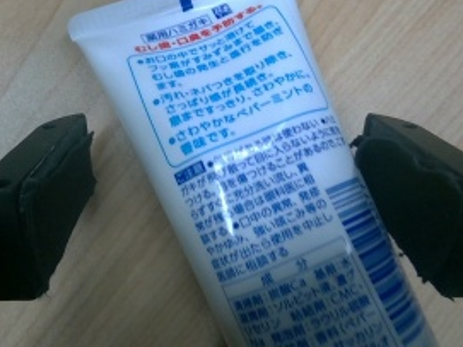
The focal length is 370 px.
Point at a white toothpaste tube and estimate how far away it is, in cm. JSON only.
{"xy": [197, 48], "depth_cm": 9.2}
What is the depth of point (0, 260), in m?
0.066
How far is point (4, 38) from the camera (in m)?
0.106
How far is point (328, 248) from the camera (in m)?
0.073
